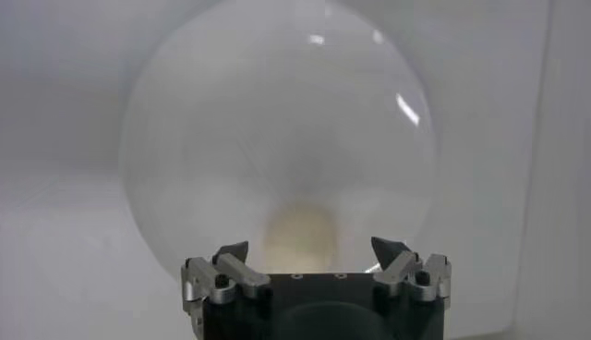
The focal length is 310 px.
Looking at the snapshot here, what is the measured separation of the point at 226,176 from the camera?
0.298 m

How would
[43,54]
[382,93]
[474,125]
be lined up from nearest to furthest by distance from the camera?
[43,54], [382,93], [474,125]

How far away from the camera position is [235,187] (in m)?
0.301

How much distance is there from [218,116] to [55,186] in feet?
0.503

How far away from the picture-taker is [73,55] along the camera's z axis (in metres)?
0.259

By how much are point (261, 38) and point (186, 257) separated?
0.732 ft

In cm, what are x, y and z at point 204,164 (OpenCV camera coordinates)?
(-8.9, -1.0, 29.1)

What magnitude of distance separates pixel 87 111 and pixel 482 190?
0.441 metres

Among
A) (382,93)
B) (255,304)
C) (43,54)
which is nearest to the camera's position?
(255,304)

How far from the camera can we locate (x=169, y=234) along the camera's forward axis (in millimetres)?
286

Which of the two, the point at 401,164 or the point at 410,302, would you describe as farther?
the point at 401,164

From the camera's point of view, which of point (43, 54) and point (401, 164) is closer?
point (43, 54)

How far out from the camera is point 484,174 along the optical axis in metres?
0.380

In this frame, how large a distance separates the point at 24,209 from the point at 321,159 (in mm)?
272

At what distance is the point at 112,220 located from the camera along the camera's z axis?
27.7 cm

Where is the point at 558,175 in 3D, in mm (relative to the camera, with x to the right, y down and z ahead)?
(320, -1, 370)

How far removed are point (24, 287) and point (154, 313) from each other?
0.110 metres

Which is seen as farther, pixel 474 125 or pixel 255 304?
pixel 474 125

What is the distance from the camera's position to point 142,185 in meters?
0.272

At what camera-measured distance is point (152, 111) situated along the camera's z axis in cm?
26.9

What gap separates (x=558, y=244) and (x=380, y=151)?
24.9 cm

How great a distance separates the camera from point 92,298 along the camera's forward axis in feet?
0.913

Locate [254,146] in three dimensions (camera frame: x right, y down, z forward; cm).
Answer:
(-4.3, -2.9, 30.2)
